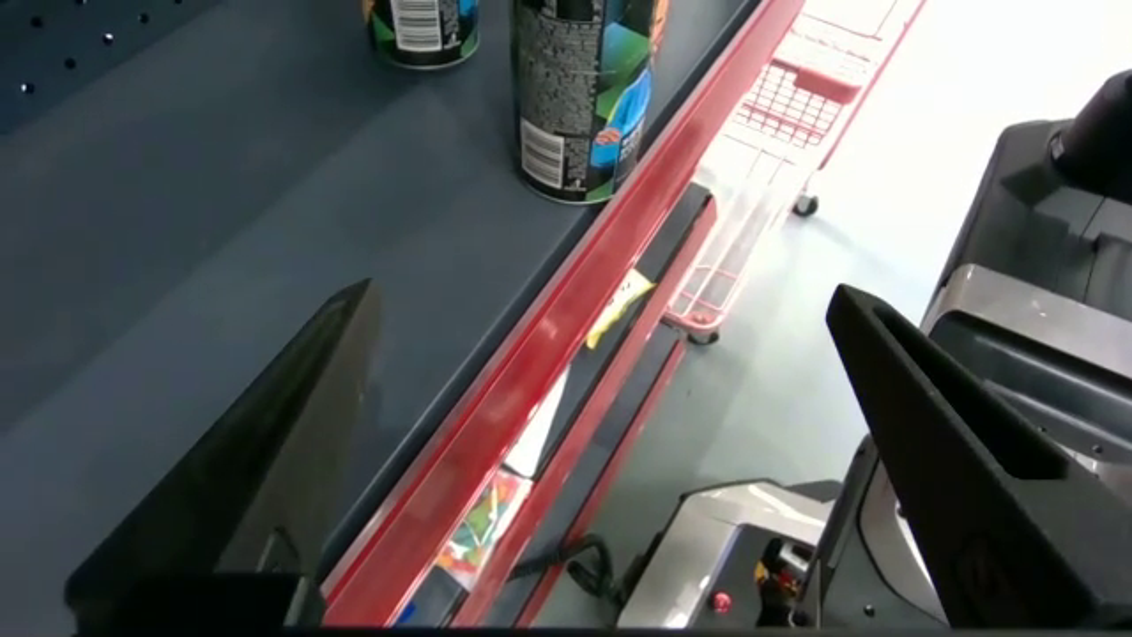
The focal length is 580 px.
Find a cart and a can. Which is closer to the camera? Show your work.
Cart: pixel (823, 103), depth ≈ 76.5 cm
Can: pixel (584, 43), depth ≈ 23.6 cm
Compare the depths: 23.6 < 76.5
Closer to the camera: can
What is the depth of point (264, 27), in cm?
36.9
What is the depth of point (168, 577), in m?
0.064
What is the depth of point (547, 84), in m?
0.252
